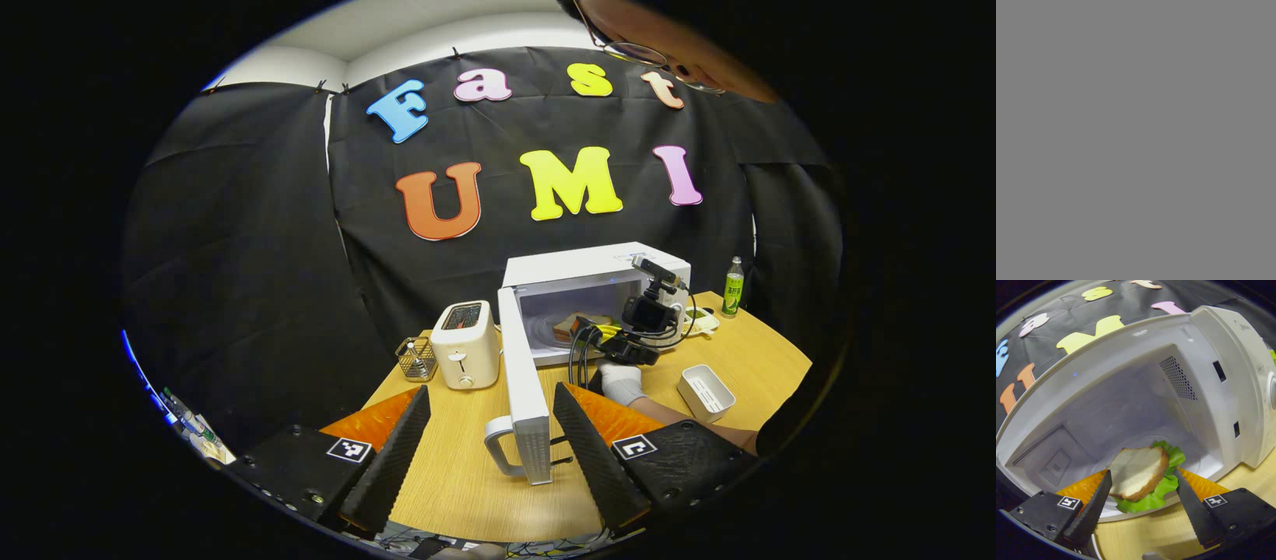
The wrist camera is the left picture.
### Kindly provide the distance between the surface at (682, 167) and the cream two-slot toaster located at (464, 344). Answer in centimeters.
105.1 cm

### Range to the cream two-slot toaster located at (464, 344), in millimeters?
469 mm

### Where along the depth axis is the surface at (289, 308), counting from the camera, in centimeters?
56.0 cm

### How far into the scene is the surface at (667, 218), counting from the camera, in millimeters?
749 mm

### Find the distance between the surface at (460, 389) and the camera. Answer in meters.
0.510 m

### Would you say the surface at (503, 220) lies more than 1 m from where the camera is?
No

